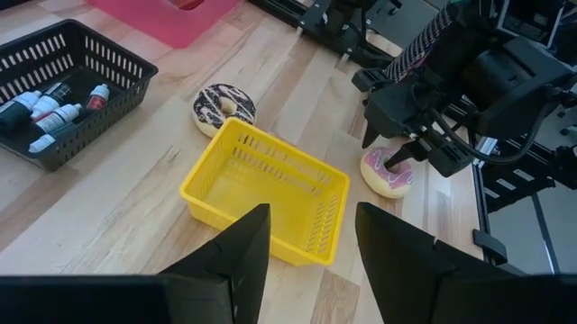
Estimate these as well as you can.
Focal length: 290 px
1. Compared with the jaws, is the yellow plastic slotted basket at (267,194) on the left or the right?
Left
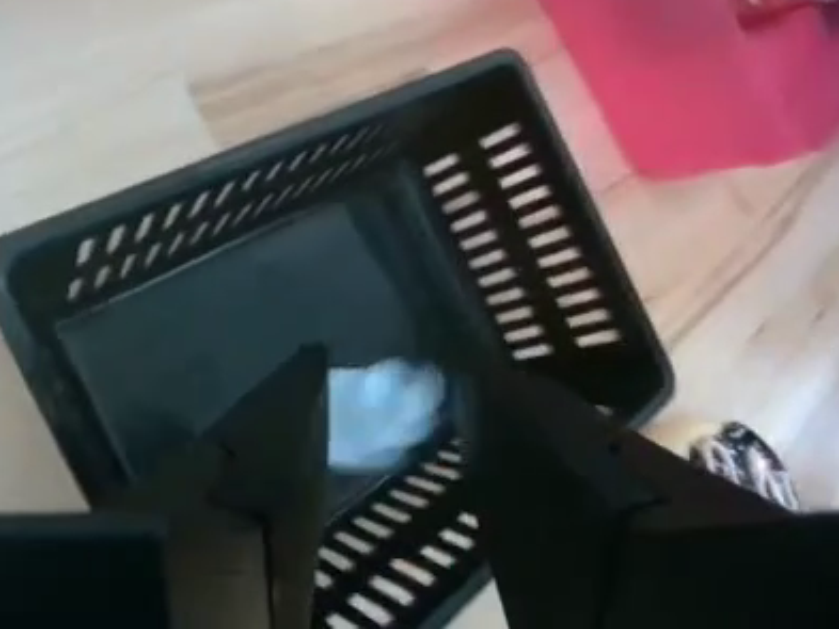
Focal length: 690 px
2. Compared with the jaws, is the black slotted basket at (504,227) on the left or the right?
Right
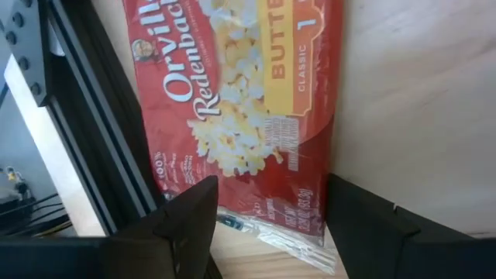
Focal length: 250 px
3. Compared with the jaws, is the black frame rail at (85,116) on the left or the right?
Left
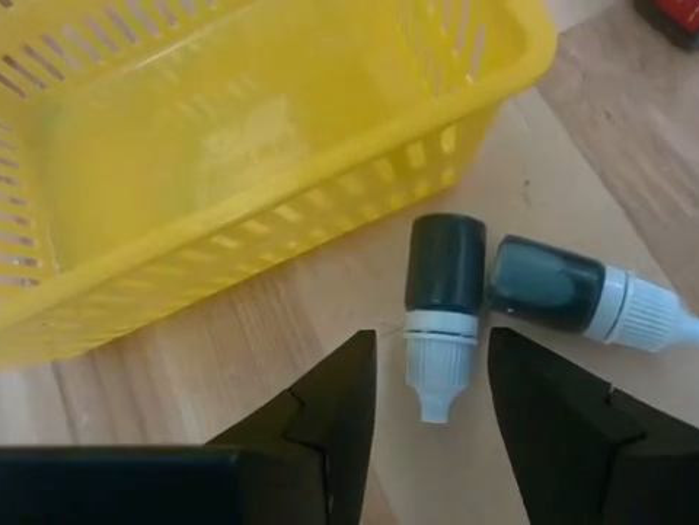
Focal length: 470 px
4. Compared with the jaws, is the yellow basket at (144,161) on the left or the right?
Left
